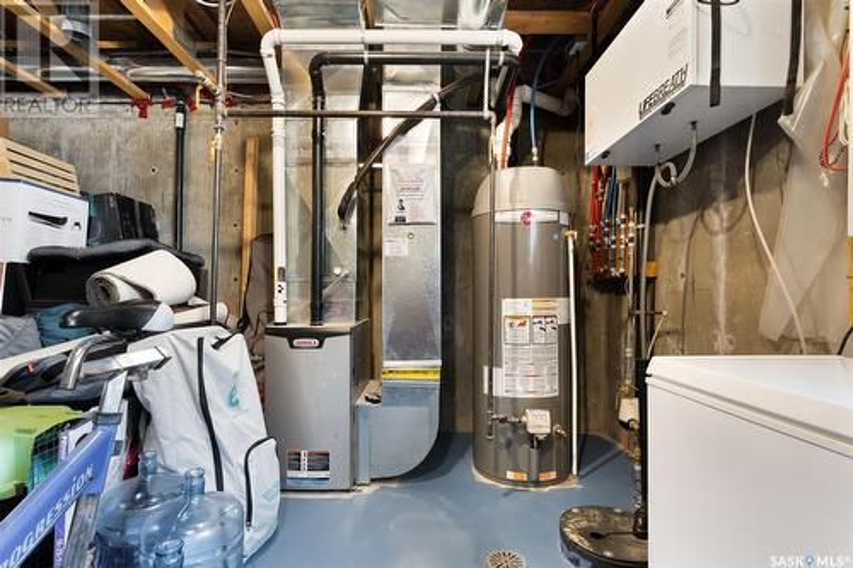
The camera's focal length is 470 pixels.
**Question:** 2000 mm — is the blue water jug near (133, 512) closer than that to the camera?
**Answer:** Yes

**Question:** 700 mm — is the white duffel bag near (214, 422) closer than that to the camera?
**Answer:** No

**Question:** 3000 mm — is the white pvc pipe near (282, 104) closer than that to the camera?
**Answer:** Yes

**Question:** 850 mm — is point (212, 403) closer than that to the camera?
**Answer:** No

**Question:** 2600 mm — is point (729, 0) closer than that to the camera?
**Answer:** Yes

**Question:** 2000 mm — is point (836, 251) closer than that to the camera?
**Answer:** Yes

